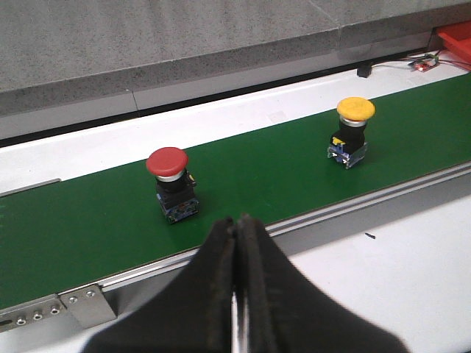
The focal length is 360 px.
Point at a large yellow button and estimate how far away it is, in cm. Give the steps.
Pixel: (354, 108)
Edge pixels: (337, 109), (374, 109)
Size in pixels = 374 − 337 = 37 px
Actual size ≈ 3.7 cm
Distance = focal length × actual size / size in pixels = 360 × 3.7 / 37 = 36.0 cm
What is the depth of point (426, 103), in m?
0.485
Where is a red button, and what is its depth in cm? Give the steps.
Pixel: (167, 161)
Edge pixels: (146, 161), (187, 161)
Size in pixels = 187 − 146 = 41 px
Actual size ≈ 3.9 cm
Distance = focal length × actual size / size in pixels = 360 × 3.9 / 41 = 34.2 cm
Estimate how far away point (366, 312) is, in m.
0.361
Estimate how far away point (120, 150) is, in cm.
56.7
